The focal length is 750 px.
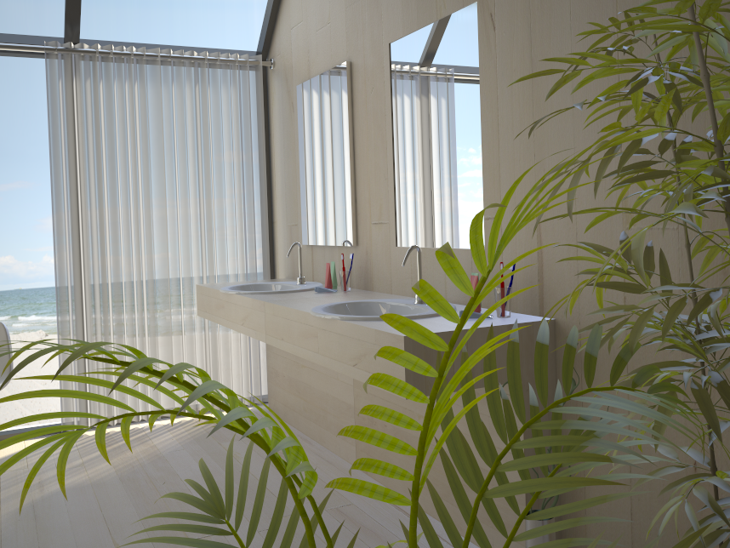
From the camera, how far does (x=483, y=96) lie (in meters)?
2.57

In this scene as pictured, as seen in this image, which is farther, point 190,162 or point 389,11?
point 190,162

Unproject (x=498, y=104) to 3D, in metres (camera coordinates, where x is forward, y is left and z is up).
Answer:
(2.50, -0.45, 0.57)

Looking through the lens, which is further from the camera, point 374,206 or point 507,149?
point 374,206

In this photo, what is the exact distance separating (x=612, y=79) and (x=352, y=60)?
169 centimetres

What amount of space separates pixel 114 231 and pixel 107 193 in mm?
214

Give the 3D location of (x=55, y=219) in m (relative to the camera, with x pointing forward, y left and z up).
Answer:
(4.01, 1.65, 0.29)

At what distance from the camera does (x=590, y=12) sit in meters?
2.09

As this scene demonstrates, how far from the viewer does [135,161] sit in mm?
4130

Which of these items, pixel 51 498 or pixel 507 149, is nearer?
pixel 507 149

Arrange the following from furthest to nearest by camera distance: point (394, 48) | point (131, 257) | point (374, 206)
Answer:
1. point (131, 257)
2. point (374, 206)
3. point (394, 48)

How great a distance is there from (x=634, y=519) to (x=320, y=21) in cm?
277

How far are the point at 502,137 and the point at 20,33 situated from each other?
514 inches

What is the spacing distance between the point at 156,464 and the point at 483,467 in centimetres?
174

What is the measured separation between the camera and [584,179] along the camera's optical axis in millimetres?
2161

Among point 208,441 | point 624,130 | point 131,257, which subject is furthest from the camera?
point 131,257

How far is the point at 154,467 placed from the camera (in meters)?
3.51

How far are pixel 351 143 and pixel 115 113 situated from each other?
4.69ft

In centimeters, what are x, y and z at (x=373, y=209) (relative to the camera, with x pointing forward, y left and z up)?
(338, -4, 29)

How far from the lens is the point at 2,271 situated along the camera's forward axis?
13254 mm

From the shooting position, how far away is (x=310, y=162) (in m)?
3.95

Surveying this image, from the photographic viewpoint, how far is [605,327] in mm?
2128

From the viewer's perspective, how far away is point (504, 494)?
2.65ft
